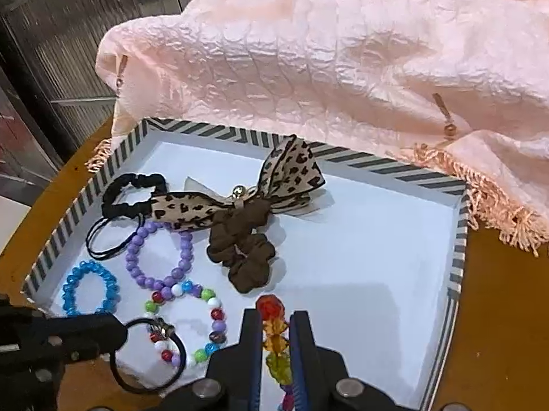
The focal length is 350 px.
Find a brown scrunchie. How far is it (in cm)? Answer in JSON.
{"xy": [245, 251], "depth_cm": 25.7}
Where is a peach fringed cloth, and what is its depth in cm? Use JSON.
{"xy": [393, 42], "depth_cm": 27.8}
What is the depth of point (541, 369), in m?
0.185
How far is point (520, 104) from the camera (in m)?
0.215
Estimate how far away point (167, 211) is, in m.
0.269
